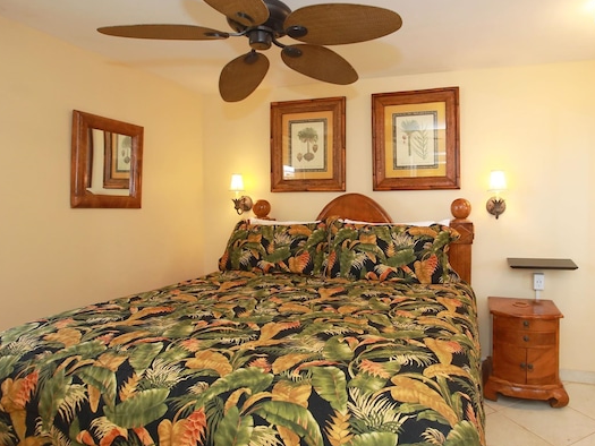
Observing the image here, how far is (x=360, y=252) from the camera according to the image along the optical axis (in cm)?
268

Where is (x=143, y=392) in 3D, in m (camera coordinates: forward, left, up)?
(1.18, 0.42, -0.47)

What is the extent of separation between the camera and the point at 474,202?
10.3ft

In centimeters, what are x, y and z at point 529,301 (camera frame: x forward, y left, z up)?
(283, -158, -54)

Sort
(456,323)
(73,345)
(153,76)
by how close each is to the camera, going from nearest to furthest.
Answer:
(73,345) → (456,323) → (153,76)

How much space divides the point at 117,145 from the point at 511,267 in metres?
2.91

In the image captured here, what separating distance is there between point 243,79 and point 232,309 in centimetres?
115

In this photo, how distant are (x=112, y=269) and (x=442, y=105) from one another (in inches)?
107

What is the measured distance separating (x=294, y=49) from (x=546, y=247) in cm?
231

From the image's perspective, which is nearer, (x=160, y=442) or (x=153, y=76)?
(x=160, y=442)

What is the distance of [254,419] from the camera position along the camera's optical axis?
1030 mm

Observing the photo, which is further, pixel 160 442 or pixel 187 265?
pixel 187 265

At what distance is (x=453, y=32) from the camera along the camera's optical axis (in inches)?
97.0

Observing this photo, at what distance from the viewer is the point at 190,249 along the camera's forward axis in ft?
12.5

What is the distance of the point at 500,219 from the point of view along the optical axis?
3.07 meters

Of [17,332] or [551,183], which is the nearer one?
[17,332]

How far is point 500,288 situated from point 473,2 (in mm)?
1969

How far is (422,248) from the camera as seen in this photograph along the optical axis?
2591 millimetres

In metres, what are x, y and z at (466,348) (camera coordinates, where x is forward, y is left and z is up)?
(1.43, -0.58, -0.43)

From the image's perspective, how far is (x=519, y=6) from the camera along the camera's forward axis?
2128 millimetres

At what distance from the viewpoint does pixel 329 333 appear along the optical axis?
1.51m

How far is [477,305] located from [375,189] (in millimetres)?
1163

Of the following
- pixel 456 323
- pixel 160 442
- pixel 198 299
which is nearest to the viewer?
pixel 160 442
